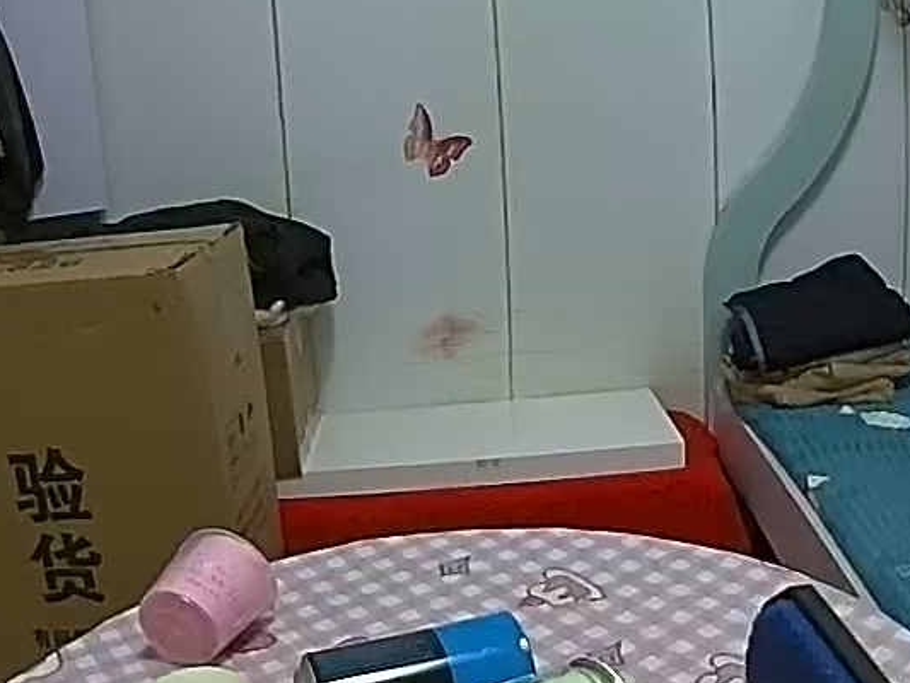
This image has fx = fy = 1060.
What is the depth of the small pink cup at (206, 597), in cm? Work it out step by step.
Physical size ≈ 8.9 cm
Edges: (153, 650), (255, 549)
Size in pixels = √((255 − 153)² + (650 − 549)²) = 144 px
Depth = focal length × physical size / size in pixels = 1060 × 8.9 / 144 = 65.5 cm
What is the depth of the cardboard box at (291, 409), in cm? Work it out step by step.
Physical size ≈ 27.2 cm
Edges: (291, 311), (291, 478)
Size in pixels = 478 − 311 = 167 px
Depth = focal length × physical size / size in pixels = 1060 × 27.2 / 167 = 172.6 cm
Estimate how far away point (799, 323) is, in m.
1.620
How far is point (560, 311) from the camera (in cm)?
192.2
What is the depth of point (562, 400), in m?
1.908
